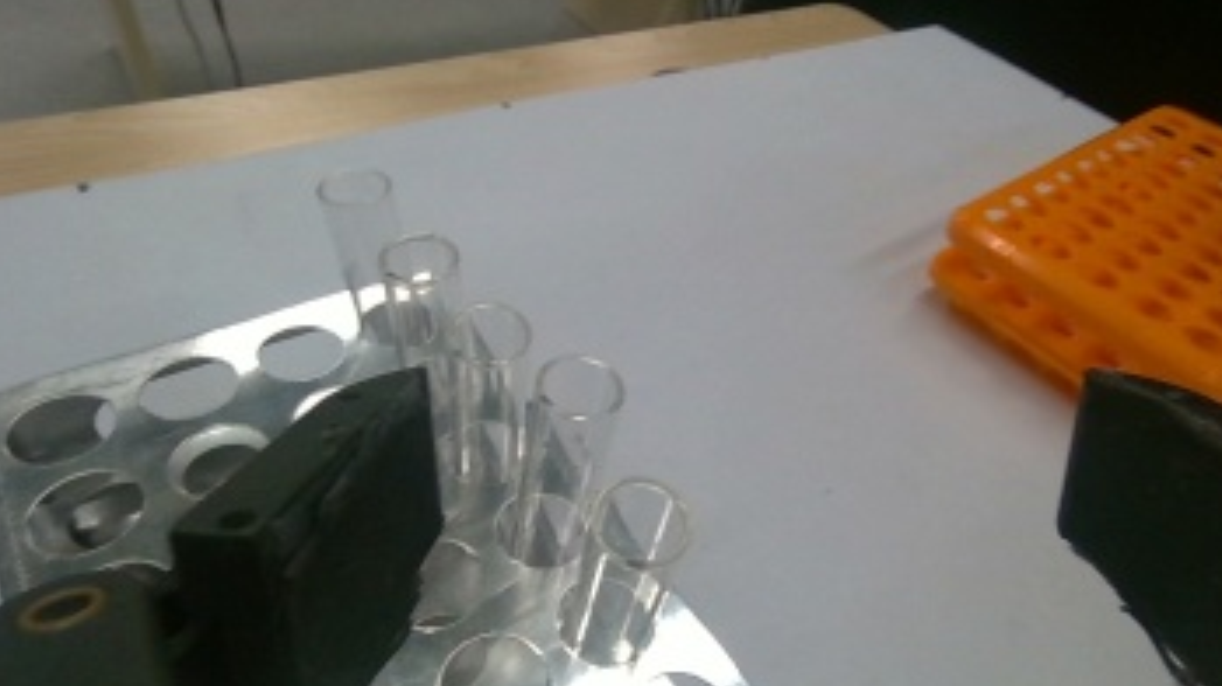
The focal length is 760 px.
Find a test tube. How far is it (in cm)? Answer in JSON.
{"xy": [639, 544], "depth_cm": 15.5}
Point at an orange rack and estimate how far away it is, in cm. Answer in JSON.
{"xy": [1143, 264], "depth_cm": 31.3}
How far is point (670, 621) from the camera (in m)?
0.144
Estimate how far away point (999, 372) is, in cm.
32.5
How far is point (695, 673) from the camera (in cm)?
13.7
